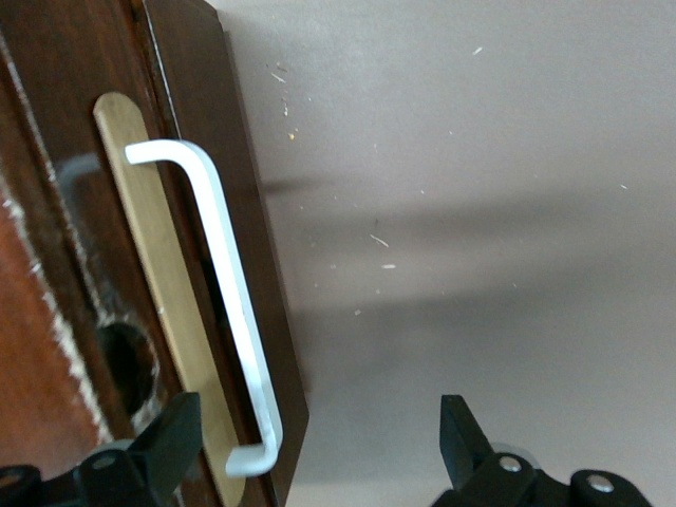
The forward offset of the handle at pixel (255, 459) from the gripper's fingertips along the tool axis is 4 cm.
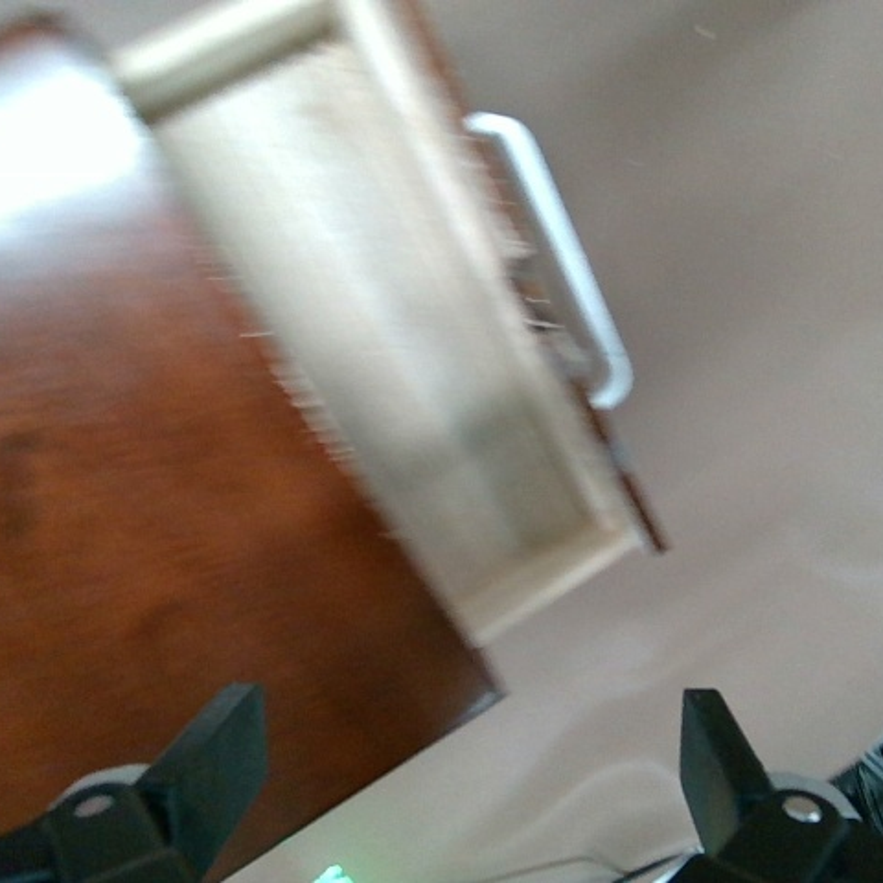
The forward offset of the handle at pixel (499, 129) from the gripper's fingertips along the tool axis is 21 cm.
